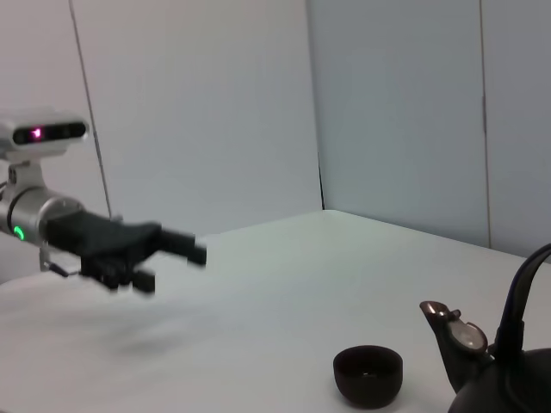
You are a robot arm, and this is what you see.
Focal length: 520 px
So how far away from us is the point at (470, 372) in this picture? (Unit: meters) Answer: It's roughly 0.281 m from the lens.
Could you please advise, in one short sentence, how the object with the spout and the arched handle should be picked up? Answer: Please lift it by its arched handle and keep it level, in case there is liquid inside.
For the point at (235, 27) and the point at (303, 357), how much farther from the camera is the first? (Unit: meters) Answer: That's about 0.436 m.
How far away from the viewer does the point at (236, 372) sit? (Unit: meters) Answer: Its depth is about 0.451 m.
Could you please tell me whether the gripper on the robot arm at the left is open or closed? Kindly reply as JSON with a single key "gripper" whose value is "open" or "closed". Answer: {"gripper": "open"}
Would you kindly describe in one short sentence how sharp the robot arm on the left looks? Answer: The robot arm looks blurred, especially around its dark gripper.
Depth reading at the cup near (368, 374)? (Unit: meters) Answer: Its depth is about 0.397 m.
